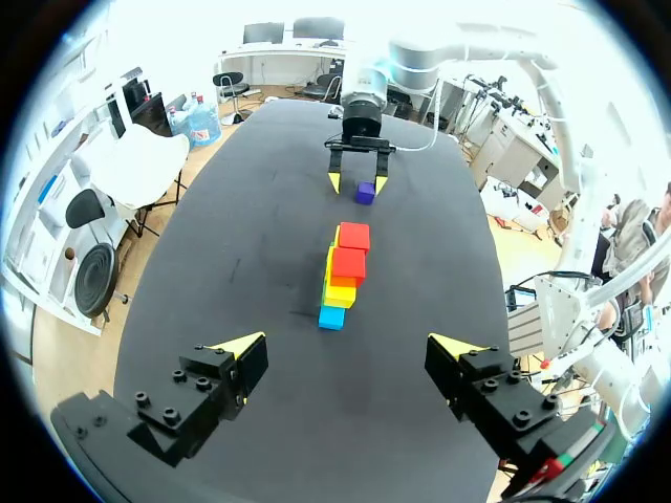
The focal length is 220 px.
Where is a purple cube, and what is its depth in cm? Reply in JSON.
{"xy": [367, 188], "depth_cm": 39.5}
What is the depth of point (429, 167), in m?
0.52
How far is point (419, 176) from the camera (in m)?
0.49
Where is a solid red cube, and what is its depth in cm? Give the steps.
Position in the image: (354, 235)
Edges: (340, 233), (369, 239)
Size in the image = sqrt((369 - 340)^2 + (239 - 233)^2) = 30 px
Physical size: about 3.1 cm
Depth = focal length * physical size / size in the image = 220 * 3.1 / 30 = 22.7 cm
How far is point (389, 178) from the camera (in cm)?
46.1
